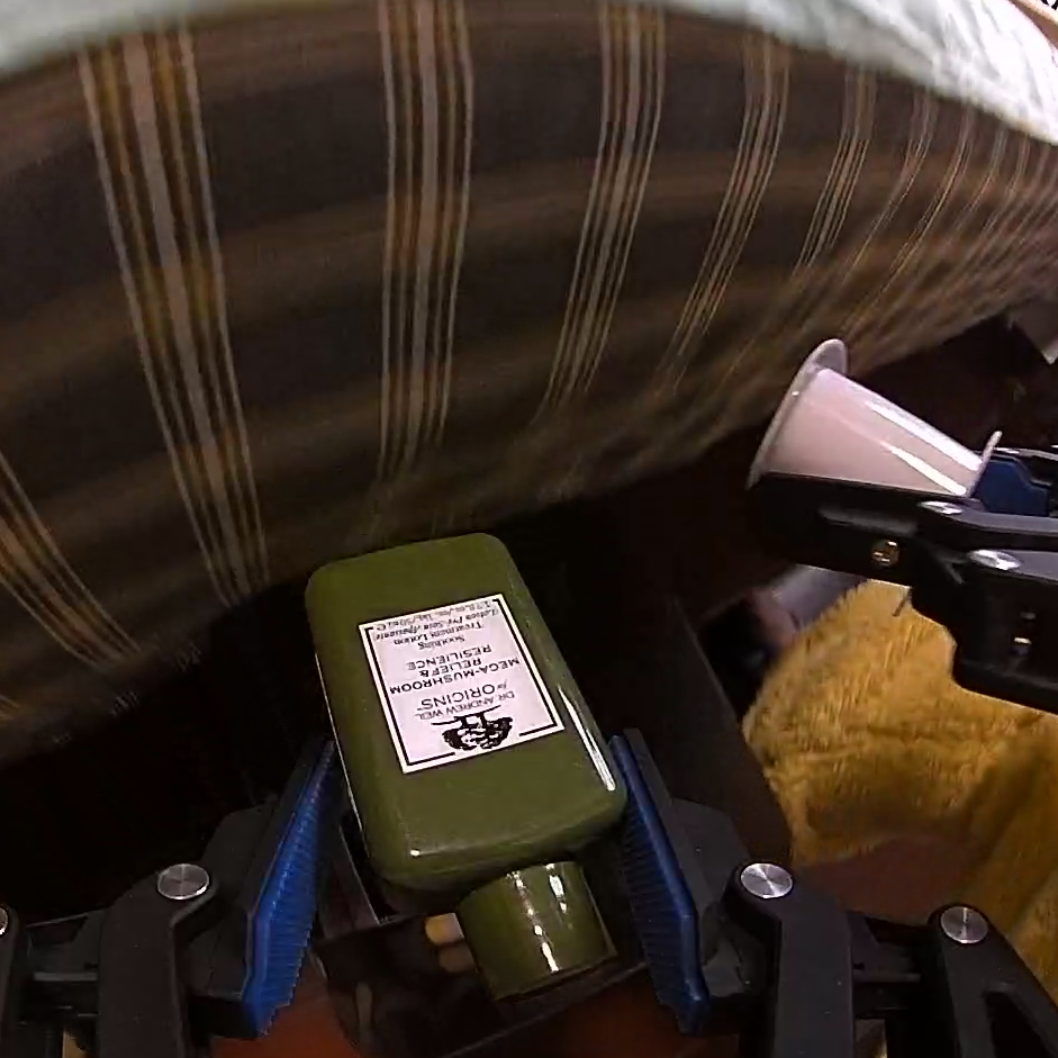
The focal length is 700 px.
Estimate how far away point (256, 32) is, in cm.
6.4
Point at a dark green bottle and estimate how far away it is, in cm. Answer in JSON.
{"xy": [478, 772], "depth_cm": 9.9}
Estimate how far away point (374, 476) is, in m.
0.15
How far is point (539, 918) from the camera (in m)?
0.09
